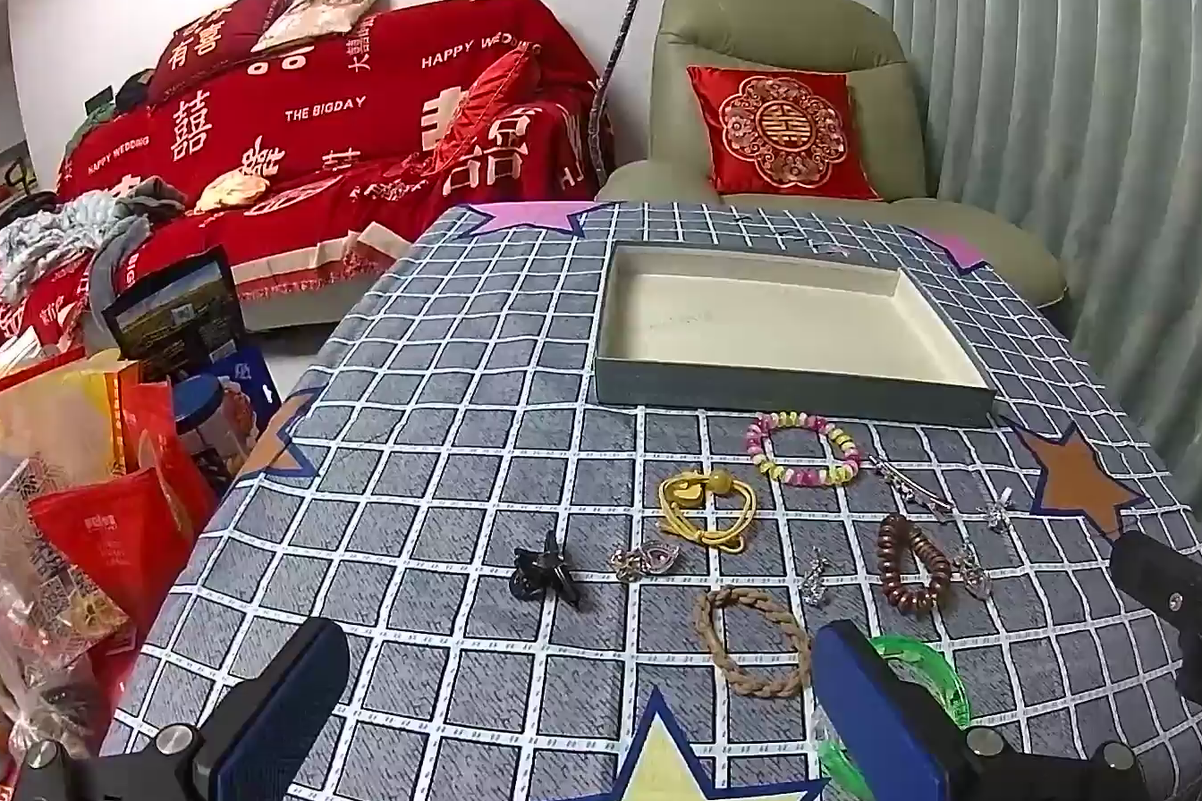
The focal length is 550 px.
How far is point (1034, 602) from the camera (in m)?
0.225
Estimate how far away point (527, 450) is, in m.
0.335
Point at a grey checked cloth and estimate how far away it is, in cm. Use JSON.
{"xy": [454, 431], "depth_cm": 35.2}
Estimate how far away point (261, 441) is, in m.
0.351
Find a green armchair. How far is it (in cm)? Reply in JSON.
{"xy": [713, 23], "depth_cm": 110.0}
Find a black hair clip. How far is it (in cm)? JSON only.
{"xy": [538, 569], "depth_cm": 25.2}
